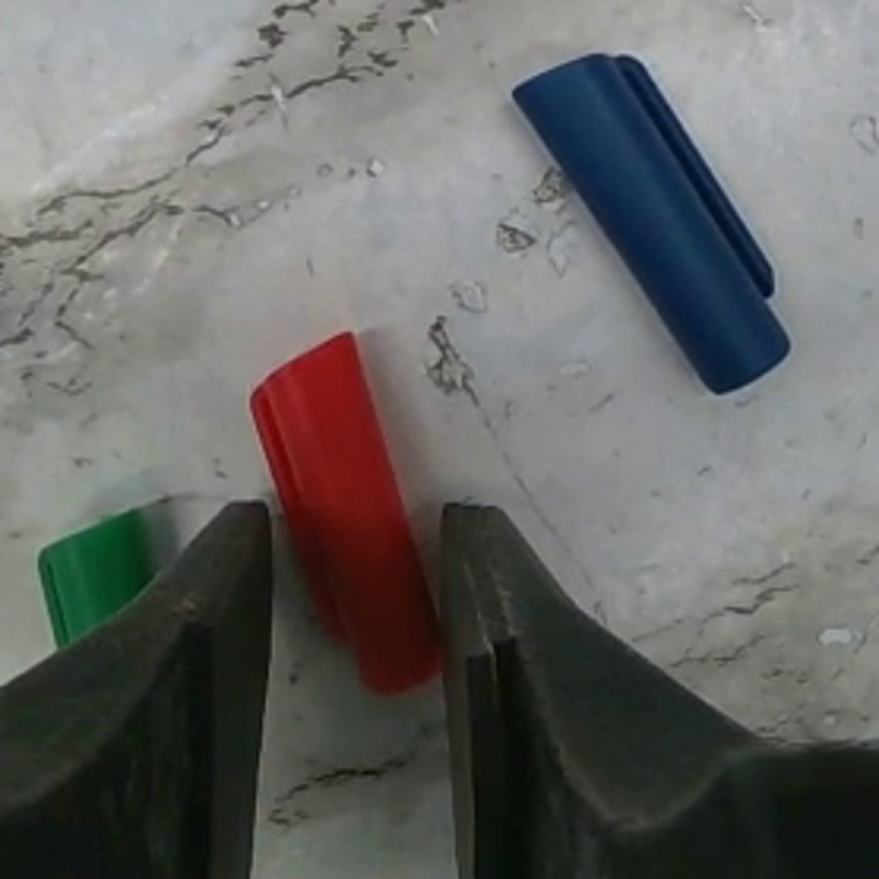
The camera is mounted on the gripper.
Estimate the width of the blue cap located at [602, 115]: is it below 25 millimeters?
yes
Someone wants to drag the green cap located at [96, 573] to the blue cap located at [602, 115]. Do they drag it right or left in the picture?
right
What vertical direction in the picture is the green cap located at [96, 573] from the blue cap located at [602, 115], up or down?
down
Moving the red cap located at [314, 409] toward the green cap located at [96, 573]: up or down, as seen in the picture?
down
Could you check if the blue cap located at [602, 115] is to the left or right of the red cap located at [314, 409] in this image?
right
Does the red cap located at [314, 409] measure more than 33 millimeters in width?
no
